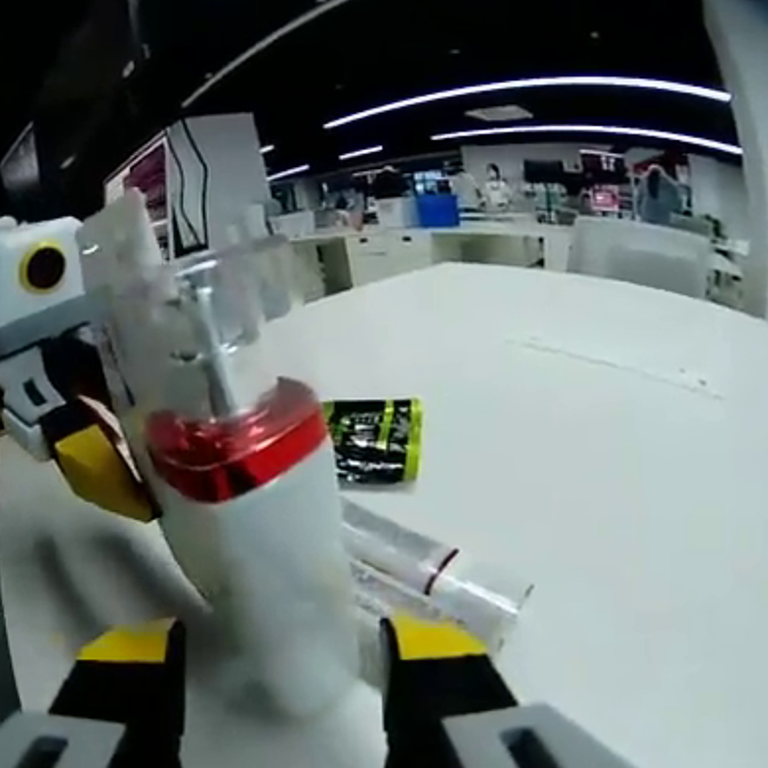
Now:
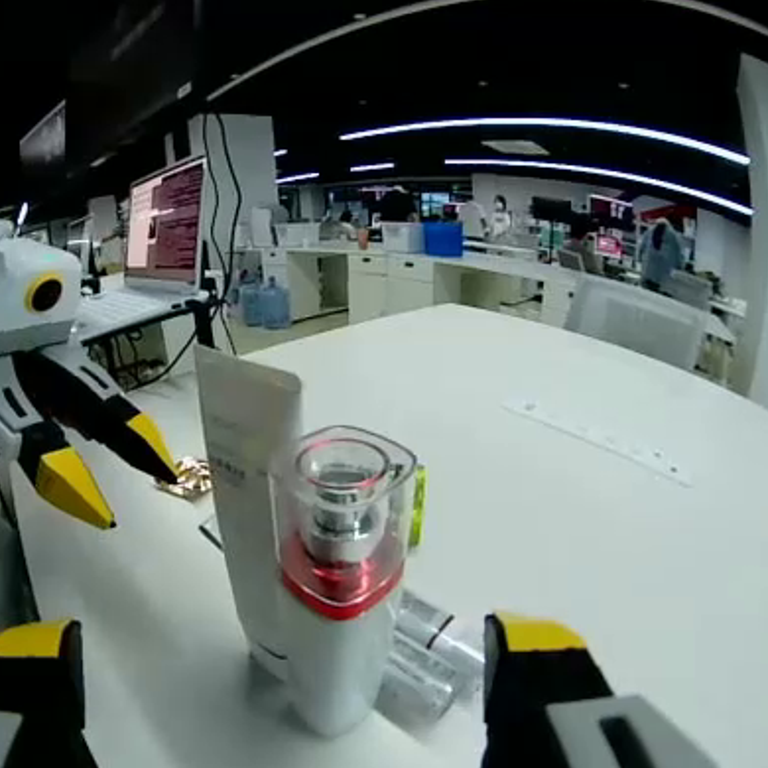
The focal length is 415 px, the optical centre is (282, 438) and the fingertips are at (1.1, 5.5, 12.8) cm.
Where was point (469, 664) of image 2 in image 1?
[483, 610]
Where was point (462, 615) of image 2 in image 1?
[468, 550]
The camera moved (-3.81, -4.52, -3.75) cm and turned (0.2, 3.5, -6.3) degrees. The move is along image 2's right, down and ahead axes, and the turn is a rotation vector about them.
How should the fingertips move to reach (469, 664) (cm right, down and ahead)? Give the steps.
Match in image 1: (483, 610)
Lens distortion: too large to triangulate
Depth ~ 18.7 cm
Right of the camera ~ 10.3 cm
Down from the camera ~ 12.5 cm
From the fingertips = (right, down, depth) - fingertips = (10.3, 12.5, 18.7) - (1.1, 5.5, 12.8) = (9.2, 7.0, 5.9) cm
Between the fingers? no
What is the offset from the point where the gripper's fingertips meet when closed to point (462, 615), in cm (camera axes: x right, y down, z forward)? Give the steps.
Match in image 1: (468, 550)
Lens distortion: too large to triangulate
Depth ~ 24.1 cm
Right of the camera ~ 12.1 cm
Down from the camera ~ 11.9 cm
From the fingertips = (right, down, depth) - fingertips = (12.1, 11.9, 24.1) - (1.1, 5.5, 12.8) = (11.0, 6.4, 11.3) cm
Between the fingers? no
